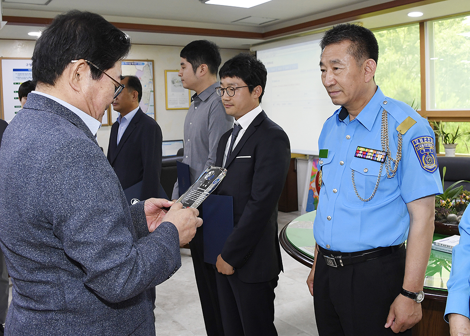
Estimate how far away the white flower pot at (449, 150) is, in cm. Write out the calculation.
Endpoints: (443, 145), (456, 145)
Real span ≈ 16.6 cm
Span in the image = 456 - 443 = 13 px
Focal length ≈ 400 px
Distance from the camera = focal length · real span / span in the image = 400 · 16.6 / 13 = 510.8 cm
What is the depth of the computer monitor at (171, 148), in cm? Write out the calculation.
Endpoints: (161, 146), (183, 146)
Real span ≈ 38.1 cm
Span in the image = 183 - 161 = 22 px
Distance from the camera = focal length · real span / span in the image = 400 · 38.1 / 22 = 692.7 cm
